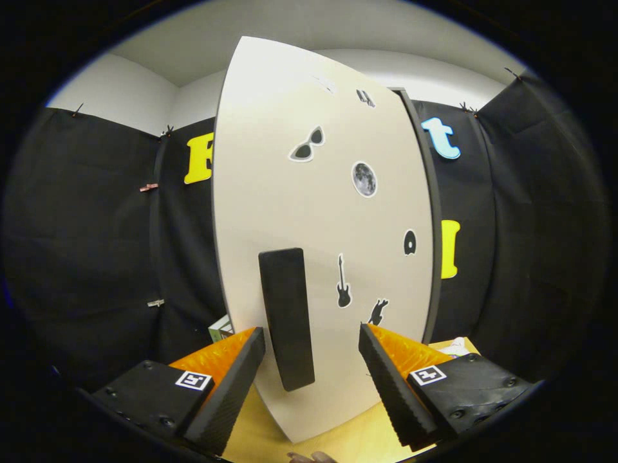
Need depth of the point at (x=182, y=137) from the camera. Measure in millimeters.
Close to 953 millimeters.
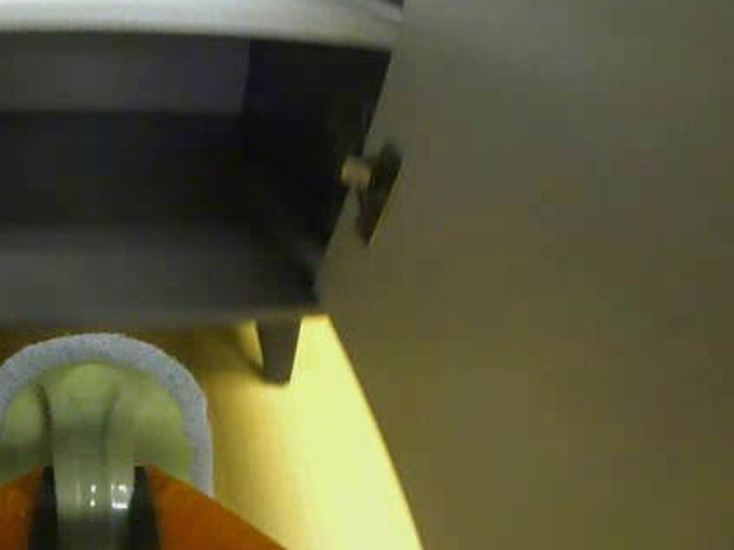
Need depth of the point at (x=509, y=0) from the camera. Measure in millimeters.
Close to 193 millimeters.
